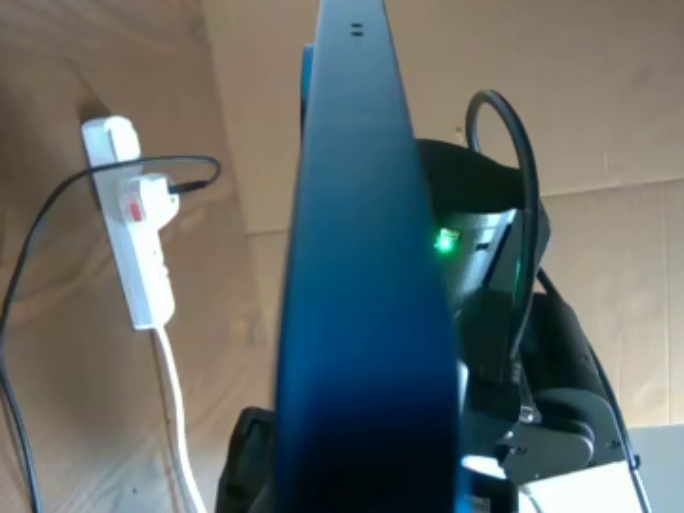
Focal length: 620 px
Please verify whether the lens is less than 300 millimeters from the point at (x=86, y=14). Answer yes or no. No
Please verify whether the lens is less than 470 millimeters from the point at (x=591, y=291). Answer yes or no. No
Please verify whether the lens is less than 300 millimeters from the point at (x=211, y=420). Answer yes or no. No
